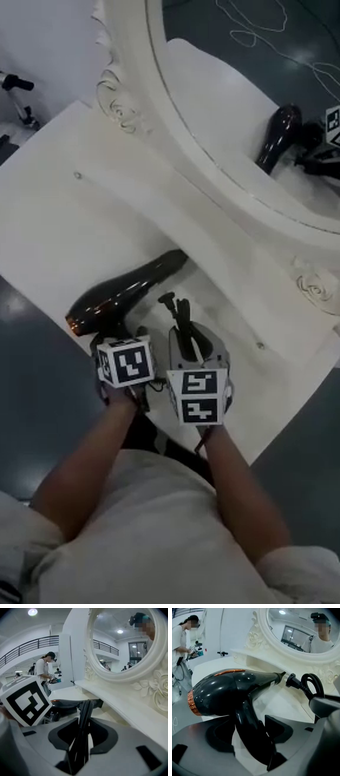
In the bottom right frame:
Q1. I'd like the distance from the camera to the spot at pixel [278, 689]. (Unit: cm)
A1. Roughly 22.4cm.

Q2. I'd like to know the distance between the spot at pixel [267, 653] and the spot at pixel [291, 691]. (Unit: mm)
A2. Roughly 263mm.

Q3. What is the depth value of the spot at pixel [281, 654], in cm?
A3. Roughly 22.2cm.

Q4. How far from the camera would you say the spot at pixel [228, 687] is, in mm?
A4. Roughly 70mm.

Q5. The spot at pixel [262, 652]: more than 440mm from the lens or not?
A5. No.

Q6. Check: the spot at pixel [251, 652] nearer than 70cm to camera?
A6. Yes.

